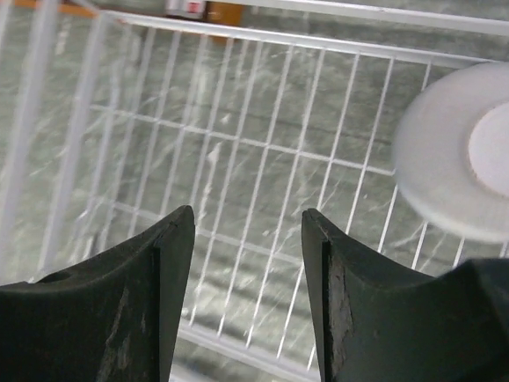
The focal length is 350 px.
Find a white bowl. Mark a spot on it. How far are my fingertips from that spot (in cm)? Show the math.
Where the fingertips would meet: pixel (253, 210), depth ≈ 14.9 cm
White bowl: pixel (463, 147), depth ≈ 19.0 cm
Ahead = object depth - fingertip depth = 19.0 - 14.9 = 4.1 cm
Right of the fingertips ≈ 11.6 cm
Down from the fingertips ≈ -3.0 cm
Distance = √(ahead² + right² + down²) = √(4.1² + 11.6² + (-3.0)²) = 12.7 cm
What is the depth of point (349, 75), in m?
0.31
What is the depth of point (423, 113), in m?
0.22
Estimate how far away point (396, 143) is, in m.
0.24
